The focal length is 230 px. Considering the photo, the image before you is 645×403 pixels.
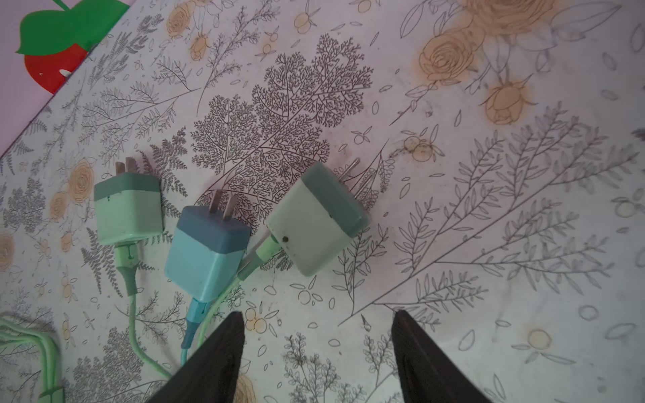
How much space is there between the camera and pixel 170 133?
0.627 feet

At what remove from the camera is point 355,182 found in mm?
138

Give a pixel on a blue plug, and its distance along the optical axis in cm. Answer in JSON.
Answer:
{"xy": [205, 251], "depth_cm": 13.6}

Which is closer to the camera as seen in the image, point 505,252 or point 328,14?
point 505,252

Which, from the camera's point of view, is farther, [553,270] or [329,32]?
[329,32]

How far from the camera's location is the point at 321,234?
0.377ft

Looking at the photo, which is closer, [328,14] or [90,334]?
[328,14]

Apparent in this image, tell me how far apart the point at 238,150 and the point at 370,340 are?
14.5 centimetres

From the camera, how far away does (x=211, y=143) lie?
0.18 metres

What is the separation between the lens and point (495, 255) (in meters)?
0.11

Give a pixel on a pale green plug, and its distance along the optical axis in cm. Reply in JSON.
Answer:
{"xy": [321, 223], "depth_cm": 11.5}

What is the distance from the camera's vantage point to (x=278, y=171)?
15.5 cm

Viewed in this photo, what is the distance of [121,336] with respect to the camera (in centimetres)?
18.9

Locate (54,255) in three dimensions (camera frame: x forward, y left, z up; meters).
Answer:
(0.228, 0.268, -0.056)

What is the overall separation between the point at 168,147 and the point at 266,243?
0.13 meters

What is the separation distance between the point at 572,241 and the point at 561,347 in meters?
0.04

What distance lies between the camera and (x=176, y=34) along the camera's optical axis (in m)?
0.20

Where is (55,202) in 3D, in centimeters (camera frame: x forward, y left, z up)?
(23.5, 27.4, -0.6)

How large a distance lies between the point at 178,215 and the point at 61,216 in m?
0.16
